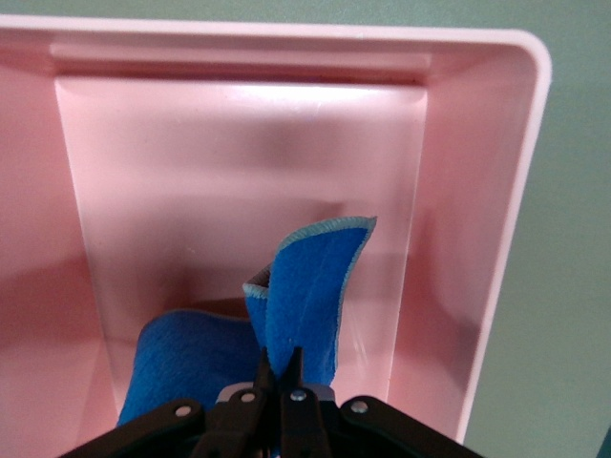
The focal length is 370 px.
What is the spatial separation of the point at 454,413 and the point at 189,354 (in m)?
0.132

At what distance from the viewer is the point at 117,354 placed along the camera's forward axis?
28.3 centimetres

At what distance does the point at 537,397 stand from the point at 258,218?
10.28 inches

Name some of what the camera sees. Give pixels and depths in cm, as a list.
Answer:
- bin floor (240, 143): 22.7 cm

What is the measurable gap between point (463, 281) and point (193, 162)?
170 millimetres

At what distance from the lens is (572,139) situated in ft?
0.727

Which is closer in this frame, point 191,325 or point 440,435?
point 440,435

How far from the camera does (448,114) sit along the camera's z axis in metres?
0.191

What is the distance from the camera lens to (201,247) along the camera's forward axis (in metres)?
0.251

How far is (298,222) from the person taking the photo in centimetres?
24.4

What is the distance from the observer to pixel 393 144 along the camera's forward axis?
8.90 inches

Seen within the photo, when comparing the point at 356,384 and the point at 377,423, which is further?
the point at 356,384

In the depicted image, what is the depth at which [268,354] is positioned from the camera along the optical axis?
144mm

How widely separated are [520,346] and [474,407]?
6.5 cm

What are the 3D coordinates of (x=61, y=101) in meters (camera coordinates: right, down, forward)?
(-0.147, -0.077, 0.219)

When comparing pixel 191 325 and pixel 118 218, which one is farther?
pixel 118 218

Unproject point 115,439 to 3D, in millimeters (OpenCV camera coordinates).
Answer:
(-50, 55, 96)

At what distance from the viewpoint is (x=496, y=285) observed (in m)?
0.145
